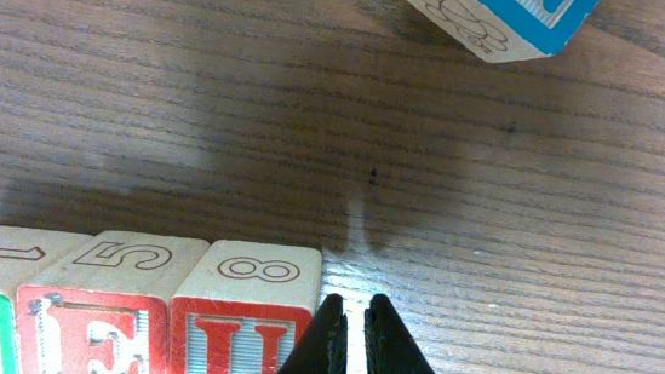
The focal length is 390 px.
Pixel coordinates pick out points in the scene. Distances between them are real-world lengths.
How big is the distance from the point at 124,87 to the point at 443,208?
89 mm

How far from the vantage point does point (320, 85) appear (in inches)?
3.91

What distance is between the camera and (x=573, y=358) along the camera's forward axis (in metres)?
0.12

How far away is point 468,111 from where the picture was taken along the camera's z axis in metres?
0.10

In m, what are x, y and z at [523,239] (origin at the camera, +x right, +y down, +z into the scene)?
(0.054, 0.015, 0.109)

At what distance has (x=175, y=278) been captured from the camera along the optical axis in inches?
3.62

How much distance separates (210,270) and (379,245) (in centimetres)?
4.5

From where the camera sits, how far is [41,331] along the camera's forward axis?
0.09 meters

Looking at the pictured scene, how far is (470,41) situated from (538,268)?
68mm

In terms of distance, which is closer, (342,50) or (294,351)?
(294,351)

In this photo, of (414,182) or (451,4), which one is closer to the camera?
(451,4)

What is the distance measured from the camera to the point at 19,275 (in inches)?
3.53

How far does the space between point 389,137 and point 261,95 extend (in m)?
0.04

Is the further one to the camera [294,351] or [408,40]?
[408,40]

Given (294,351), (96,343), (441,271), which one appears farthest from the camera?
(441,271)

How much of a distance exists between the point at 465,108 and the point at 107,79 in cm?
9.1

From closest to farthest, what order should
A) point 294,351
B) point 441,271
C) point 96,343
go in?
point 294,351 < point 96,343 < point 441,271

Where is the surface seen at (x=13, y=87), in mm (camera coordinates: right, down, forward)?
(-79, -25, 101)

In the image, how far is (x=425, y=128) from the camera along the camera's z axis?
4.00 inches

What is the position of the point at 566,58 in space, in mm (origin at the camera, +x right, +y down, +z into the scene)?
(60, -33, 96)

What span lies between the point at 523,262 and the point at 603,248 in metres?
0.02

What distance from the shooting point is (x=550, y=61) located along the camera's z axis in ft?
0.32

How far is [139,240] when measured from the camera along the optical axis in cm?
10.7
